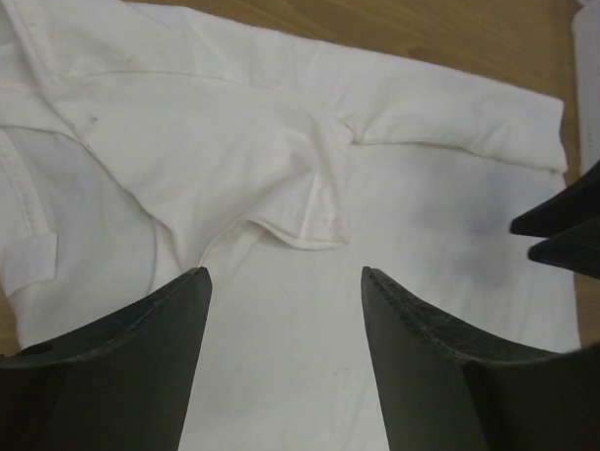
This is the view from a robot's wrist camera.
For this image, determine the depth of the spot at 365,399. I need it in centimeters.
That's 33 cm.
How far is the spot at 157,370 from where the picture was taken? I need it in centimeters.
The depth is 10 cm.
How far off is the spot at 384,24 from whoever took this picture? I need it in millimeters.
The spot at 384,24 sits about 391 mm away.
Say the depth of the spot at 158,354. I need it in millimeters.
Looks like 97 mm.
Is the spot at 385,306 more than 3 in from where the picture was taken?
Yes.
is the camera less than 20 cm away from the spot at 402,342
Yes.
